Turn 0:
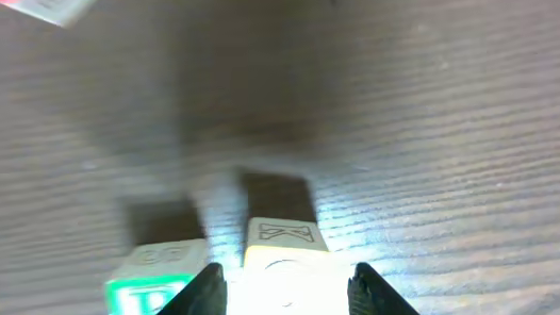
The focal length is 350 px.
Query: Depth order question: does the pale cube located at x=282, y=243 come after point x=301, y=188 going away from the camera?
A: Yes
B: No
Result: B
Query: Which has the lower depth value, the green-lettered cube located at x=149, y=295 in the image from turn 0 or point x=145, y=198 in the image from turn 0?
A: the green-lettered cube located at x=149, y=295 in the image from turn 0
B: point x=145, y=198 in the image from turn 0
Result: A
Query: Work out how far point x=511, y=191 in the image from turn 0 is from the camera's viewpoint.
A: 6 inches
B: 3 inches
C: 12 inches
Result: A
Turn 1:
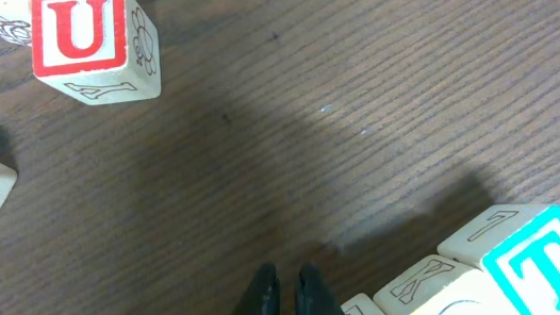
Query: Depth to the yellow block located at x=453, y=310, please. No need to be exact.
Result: 4 inches
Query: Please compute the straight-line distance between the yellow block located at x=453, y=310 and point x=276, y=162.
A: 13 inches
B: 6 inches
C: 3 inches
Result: C
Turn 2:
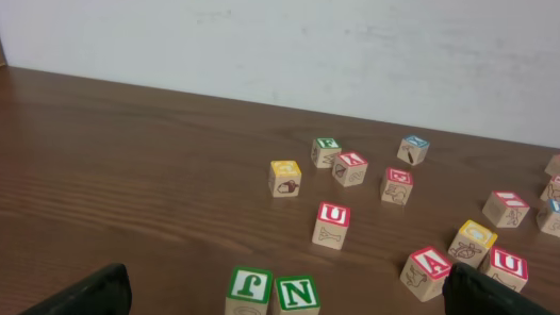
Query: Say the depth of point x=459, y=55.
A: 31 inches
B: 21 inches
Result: B
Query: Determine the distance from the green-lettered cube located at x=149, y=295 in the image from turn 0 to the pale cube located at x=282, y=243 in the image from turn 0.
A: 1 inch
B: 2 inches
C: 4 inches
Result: B
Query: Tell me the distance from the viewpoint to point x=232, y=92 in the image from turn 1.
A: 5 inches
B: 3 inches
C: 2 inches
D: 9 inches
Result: A
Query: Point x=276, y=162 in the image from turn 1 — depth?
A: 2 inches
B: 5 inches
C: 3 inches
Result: B
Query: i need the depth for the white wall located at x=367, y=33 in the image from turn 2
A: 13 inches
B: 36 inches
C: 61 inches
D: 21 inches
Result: D
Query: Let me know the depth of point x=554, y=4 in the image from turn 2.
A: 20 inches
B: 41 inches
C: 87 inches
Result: A
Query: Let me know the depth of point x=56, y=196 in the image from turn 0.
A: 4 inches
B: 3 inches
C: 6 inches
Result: C
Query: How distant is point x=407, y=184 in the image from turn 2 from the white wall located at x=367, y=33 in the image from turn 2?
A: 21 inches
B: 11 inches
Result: B
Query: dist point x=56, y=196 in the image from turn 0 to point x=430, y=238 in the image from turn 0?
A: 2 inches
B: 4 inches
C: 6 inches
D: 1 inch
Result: C
